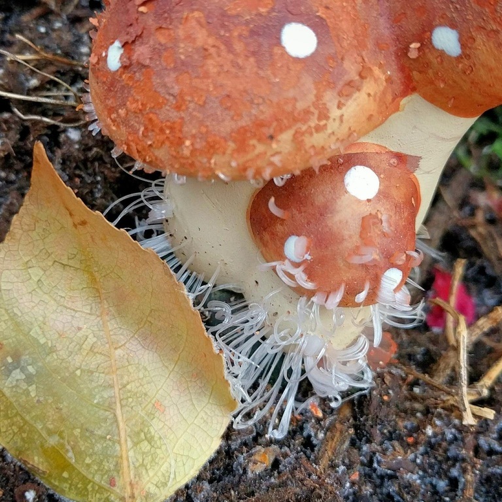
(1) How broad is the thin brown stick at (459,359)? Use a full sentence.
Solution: The real width of the thin brown stick at (459,359) is roughly 0.002m.
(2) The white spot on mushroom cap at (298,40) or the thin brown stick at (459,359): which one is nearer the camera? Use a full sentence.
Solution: Checking the white spot on mushroom cap at (298,40) against the thin brown stick at (459,359), the one with less depth is the white spot on mushroom cap.
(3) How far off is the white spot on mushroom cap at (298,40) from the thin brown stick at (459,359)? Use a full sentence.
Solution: Between the thin brown stick at (459,359) and the white spot on mushroom cap at (298,40), the distance is 0.082m.
